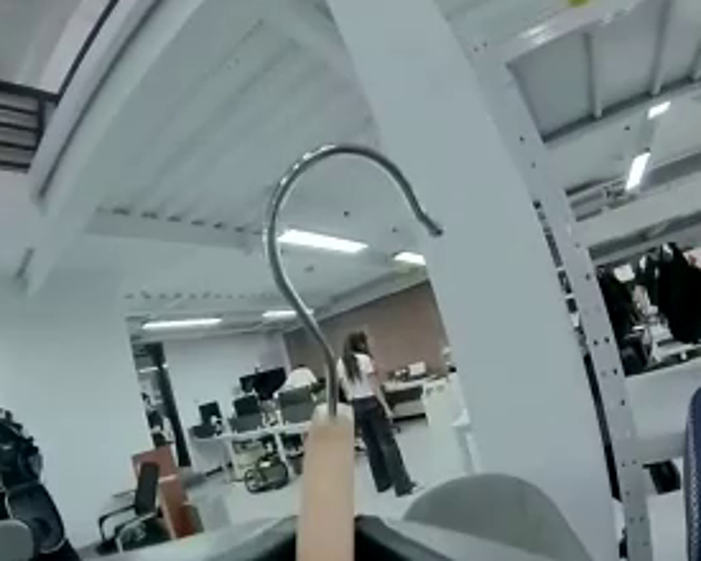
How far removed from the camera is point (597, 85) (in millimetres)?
932

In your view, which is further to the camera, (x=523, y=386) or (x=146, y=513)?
(x=146, y=513)

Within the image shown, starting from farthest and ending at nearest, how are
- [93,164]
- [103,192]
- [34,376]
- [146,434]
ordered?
1. [146,434]
2. [34,376]
3. [103,192]
4. [93,164]

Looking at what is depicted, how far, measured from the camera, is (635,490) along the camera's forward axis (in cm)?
56.6

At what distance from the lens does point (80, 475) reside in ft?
8.582

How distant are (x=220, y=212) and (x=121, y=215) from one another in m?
0.822

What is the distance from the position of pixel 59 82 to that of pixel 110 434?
3162 millimetres

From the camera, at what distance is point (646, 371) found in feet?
3.881

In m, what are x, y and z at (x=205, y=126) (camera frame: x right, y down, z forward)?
(-0.845, -0.925, 2.154)

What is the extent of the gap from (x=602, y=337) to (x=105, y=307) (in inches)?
164.49

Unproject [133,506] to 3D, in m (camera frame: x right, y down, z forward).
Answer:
(-1.749, 1.770, 2.501)

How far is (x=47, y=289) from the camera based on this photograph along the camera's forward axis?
3.060 metres

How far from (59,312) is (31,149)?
5.149 ft

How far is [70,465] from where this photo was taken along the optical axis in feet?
8.492

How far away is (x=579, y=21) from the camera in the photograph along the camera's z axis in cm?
64.8

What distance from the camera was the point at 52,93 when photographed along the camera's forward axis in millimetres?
2508

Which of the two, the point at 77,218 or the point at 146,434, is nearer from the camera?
the point at 77,218

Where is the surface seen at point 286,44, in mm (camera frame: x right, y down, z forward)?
(-303, -1168, 1772)

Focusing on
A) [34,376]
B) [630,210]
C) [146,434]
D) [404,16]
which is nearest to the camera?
[630,210]

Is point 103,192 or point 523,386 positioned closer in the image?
point 523,386

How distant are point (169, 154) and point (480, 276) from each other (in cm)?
225.7

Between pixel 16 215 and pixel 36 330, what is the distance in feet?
4.437

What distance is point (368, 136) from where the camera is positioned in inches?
108.80
